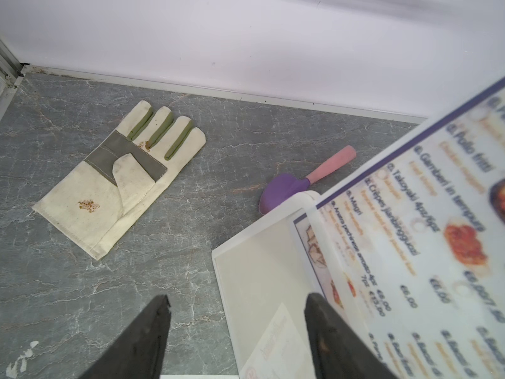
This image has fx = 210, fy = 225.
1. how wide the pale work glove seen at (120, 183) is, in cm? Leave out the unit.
13.4
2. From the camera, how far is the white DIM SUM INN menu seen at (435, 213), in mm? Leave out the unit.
100
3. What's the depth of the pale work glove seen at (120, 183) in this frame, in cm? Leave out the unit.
34.1
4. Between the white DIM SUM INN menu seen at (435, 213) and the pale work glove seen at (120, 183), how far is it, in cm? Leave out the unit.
36.6
